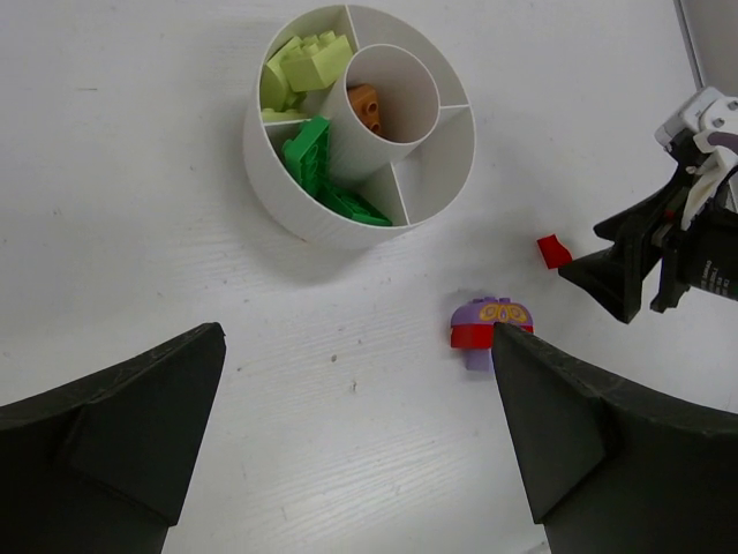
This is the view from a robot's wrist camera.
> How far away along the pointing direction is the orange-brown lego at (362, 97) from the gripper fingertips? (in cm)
about 18.5 cm
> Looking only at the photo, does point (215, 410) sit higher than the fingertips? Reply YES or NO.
NO
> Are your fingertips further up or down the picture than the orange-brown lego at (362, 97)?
down
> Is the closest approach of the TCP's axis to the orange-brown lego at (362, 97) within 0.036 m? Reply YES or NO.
YES
